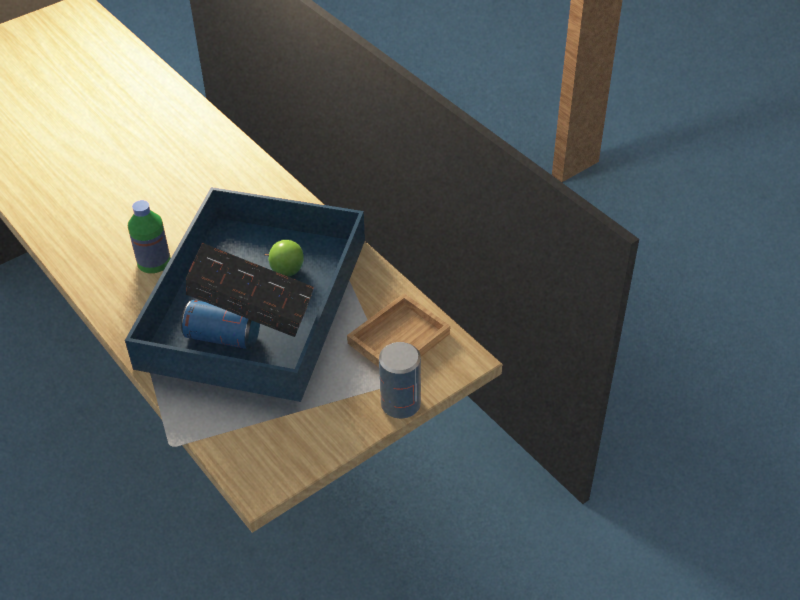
Tell me how far into the scene the point at column 375, row 347 sits, measured from the camera. (Unit: centimeters)
193
I'd like the distance from the camera to the tray located at column 398, row 327. (Unit: centimeters)
196
Please tell me the depth of the point at column 403, row 329 as seen from the camera. (Unit: centimeters)
196
Measure the can located at column 218, row 325 to the bottle located at column 148, row 238, straight line. (Unit: centimeters)
24
Tell me by how much the point at column 707, row 567 is farther from the camera than the bottle located at column 148, row 238. (Unit: centimeters)
39
What's the spatial distance between the point at column 403, row 329 and the point at column 375, row 347? (Unit: centimeters)
6
